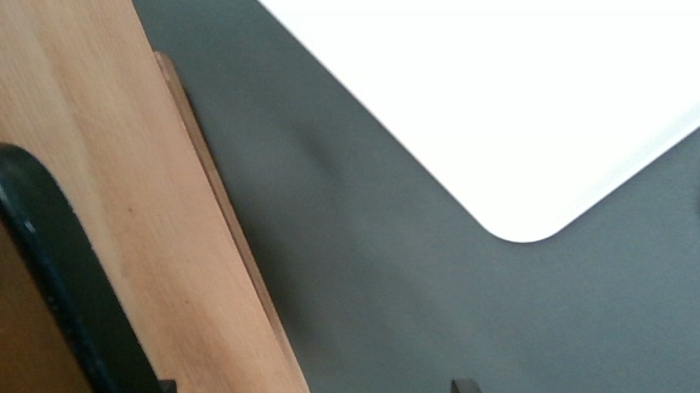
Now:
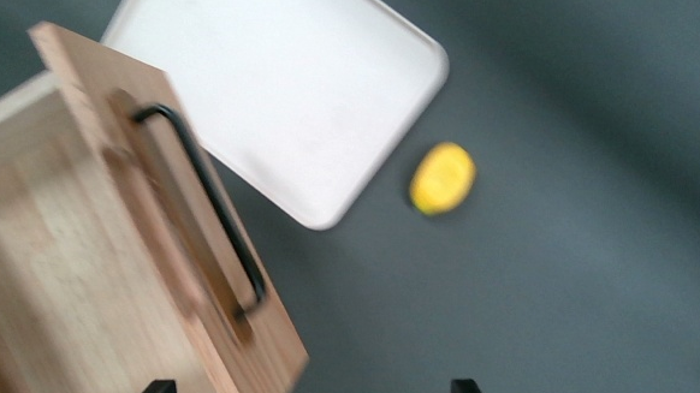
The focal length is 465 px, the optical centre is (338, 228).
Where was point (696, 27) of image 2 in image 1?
out of view
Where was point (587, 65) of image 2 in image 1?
out of view
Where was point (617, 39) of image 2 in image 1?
out of view
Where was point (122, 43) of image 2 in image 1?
out of view
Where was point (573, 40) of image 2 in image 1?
out of view
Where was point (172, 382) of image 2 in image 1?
on the gripper
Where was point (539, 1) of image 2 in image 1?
out of view
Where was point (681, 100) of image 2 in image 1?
out of view
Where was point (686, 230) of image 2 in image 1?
out of view
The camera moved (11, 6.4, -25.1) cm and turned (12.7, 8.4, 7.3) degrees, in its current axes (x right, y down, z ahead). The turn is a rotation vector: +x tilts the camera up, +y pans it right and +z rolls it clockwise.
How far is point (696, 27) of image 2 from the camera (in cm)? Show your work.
In image 1: out of view, so can't triangulate
Depth ≈ 49.1 cm
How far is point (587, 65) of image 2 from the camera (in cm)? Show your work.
In image 1: out of view, so can't triangulate
Depth ≈ 51.4 cm
